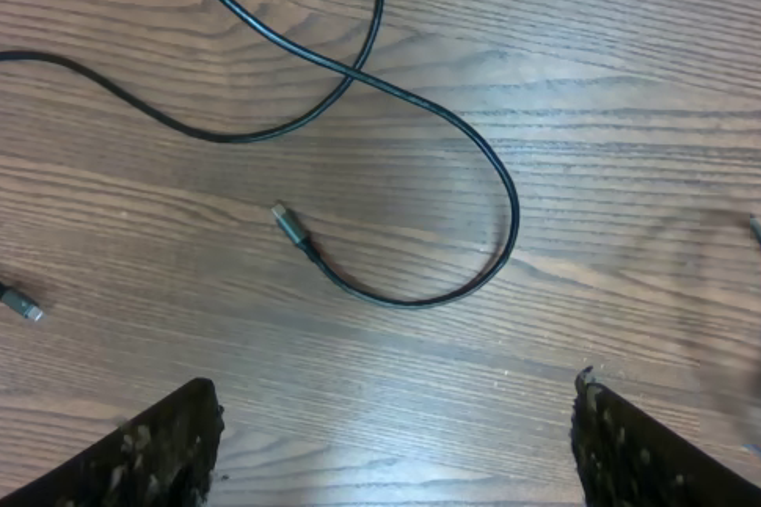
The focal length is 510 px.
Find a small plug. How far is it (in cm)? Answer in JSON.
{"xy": [16, 300], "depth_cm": 33.7}
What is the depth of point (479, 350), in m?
0.34
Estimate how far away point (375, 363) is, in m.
0.35
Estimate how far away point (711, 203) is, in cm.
32.3
